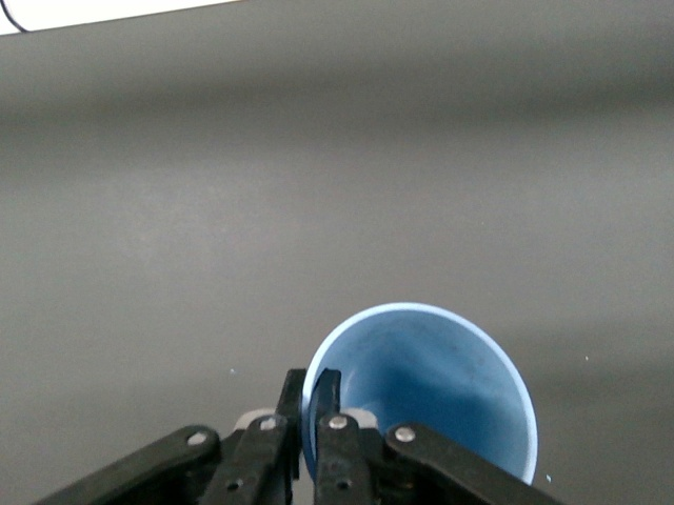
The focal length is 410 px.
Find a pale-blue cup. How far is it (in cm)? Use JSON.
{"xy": [413, 362], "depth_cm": 18.9}
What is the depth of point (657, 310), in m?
0.49
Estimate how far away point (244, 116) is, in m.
0.53
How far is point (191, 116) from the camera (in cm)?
53.0
